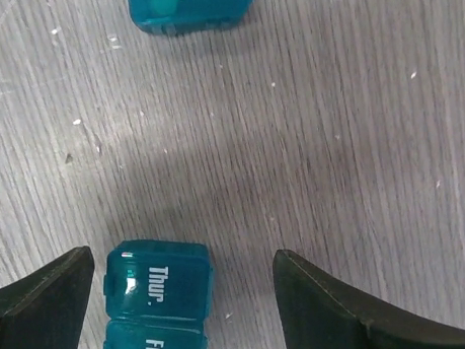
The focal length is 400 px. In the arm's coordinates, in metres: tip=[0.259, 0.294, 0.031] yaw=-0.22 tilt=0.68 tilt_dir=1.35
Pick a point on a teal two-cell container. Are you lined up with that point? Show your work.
Teal two-cell container: pixel (157, 286)
Spot straight below the gripper: (181, 257)
Error right in the image ≈ -0.009 m
Error up in the image ≈ -0.010 m
Image right, in the arm's axes = (cos(yaw), sin(yaw)) = (cos(-0.22), sin(-0.22)) = (0.976, -0.218)
Image up, in the arm's axes = (-sin(yaw), cos(yaw)) = (0.218, 0.976)
Move = error right × image right + error up × image up = -0.009 × (0.976, -0.218) + (-0.010) × (0.218, 0.976) = (-0.011, -0.008) m
Goal = tip + move = (0.259, 0.294) + (-0.011, -0.008) = (0.248, 0.286) m
Distance to move = √((-0.011)² + (-0.008)²) = 0.014 m
Lined up (within 0.02 m)? 0.014 < 0.02, so yes
